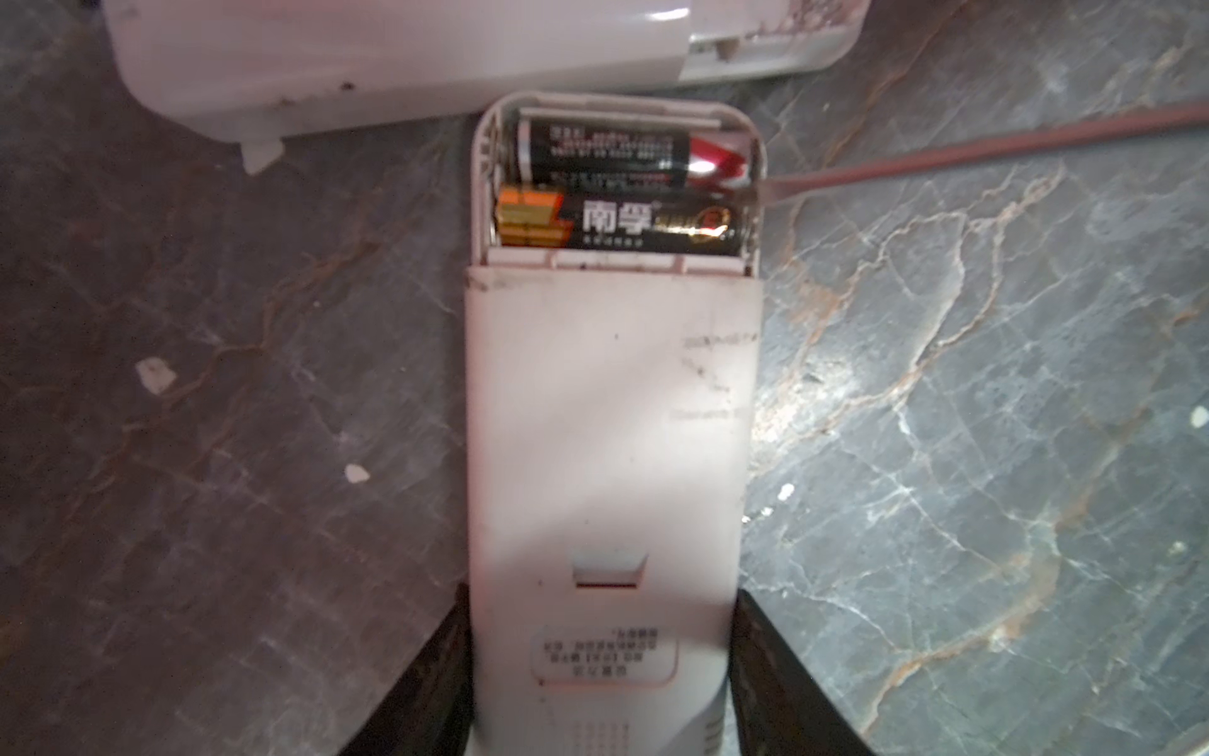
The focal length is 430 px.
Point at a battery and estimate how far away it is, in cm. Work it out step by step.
Position in the image: (677, 224)
Edges: (495, 215), (745, 225)
Span in the image = √((745 - 495)² + (225 - 215)²) = 250 px
Real span ≈ 4.5 cm
Depth = focal length × real span / span in the image = 430 × 4.5 / 250 = 7.7 cm
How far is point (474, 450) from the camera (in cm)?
7.7
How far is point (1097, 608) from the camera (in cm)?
10.7
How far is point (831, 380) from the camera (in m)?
0.095
